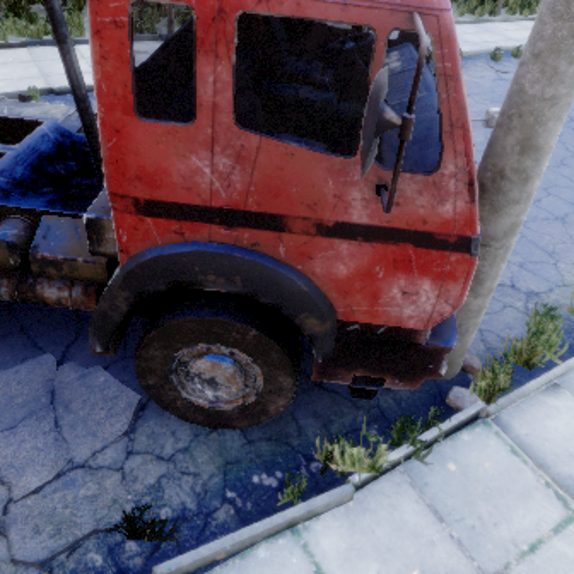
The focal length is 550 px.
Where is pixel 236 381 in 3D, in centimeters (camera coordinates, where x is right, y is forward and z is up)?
(-38, 431, -69)

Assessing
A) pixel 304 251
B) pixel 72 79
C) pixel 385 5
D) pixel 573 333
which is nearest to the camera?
pixel 385 5

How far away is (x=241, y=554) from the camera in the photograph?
4.10 m

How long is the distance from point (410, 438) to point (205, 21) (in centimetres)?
354

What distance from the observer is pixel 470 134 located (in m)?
2.83

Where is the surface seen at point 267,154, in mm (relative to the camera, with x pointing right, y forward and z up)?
(-108, 3011, 756)

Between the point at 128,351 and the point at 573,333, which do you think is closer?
the point at 128,351

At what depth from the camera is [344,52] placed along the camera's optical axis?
462cm

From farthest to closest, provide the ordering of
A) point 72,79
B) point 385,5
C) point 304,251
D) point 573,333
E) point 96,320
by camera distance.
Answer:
point 573,333 > point 72,79 > point 96,320 > point 304,251 > point 385,5

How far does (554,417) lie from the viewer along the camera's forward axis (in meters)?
5.15

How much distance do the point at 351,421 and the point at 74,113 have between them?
4.35 metres

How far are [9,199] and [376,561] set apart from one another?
389 centimetres

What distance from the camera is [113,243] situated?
3.74m

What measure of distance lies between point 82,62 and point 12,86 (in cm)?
187

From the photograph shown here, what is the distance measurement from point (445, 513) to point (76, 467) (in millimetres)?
2857

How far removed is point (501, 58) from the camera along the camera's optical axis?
14.3 metres

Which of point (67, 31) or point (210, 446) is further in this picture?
point (210, 446)

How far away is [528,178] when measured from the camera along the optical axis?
4116mm

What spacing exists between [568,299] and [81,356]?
545cm

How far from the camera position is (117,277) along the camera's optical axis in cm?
367

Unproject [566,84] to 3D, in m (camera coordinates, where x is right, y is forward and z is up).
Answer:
(2.00, 3.66, 1.45)

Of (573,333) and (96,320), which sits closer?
(96,320)

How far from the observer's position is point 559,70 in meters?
3.61
